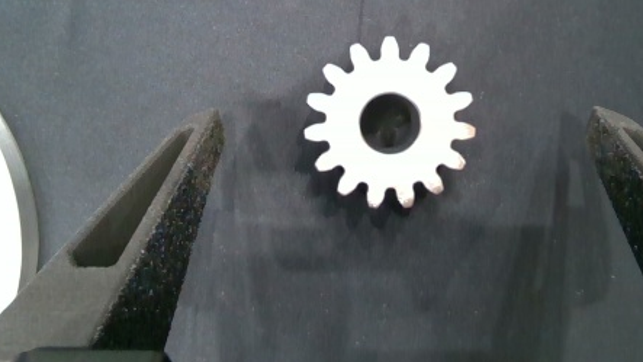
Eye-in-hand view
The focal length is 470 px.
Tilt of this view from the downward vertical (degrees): 10°
